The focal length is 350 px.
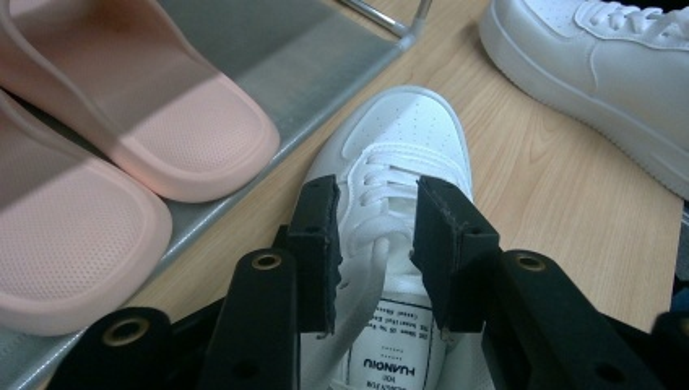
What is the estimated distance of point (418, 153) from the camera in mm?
190

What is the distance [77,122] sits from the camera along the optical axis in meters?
0.216

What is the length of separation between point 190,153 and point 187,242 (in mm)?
53

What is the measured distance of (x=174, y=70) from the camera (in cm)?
23.8

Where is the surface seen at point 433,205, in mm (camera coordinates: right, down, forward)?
(23, 3, 91)

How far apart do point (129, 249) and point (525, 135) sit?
0.308 m

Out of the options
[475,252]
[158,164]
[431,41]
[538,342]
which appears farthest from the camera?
[431,41]

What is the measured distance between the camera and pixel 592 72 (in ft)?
0.987

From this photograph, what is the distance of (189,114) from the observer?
0.714 ft

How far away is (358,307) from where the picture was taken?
9.3 centimetres

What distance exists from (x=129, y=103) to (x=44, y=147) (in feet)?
0.166

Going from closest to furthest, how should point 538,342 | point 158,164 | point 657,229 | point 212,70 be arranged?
point 538,342 < point 158,164 < point 212,70 < point 657,229

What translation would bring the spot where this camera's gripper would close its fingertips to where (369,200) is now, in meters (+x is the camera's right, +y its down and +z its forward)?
(0.001, -0.005, 0.042)

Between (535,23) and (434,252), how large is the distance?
0.316 m

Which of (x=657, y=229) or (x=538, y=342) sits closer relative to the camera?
(x=538, y=342)

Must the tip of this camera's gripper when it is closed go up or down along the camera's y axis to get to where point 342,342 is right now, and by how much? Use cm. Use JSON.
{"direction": "down", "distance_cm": 3.1}

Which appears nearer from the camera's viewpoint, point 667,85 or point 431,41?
point 667,85

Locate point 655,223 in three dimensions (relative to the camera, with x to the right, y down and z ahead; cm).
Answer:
(25.2, 2.3, 28.4)

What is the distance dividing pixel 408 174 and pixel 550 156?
7.57 inches

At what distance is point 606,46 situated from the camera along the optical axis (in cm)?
28.8

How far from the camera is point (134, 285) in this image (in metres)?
0.173

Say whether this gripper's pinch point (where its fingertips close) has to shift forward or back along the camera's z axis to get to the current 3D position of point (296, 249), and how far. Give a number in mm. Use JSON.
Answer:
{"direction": "back", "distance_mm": 36}

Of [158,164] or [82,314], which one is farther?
[158,164]

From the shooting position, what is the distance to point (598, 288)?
245 mm

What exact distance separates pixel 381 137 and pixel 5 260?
192 millimetres

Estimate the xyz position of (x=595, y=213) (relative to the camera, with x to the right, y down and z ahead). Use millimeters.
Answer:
(199, 14, 278)

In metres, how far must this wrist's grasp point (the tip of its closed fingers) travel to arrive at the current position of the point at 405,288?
0.053
